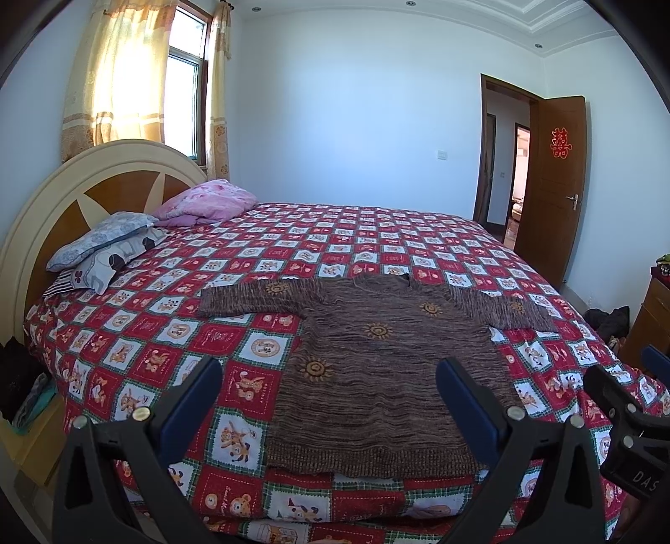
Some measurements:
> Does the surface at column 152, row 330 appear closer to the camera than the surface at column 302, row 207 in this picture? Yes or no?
Yes.
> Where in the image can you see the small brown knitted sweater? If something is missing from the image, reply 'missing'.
column 376, row 368
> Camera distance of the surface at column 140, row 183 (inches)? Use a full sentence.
The camera sees the surface at column 140, row 183 at a depth of 41.1in.
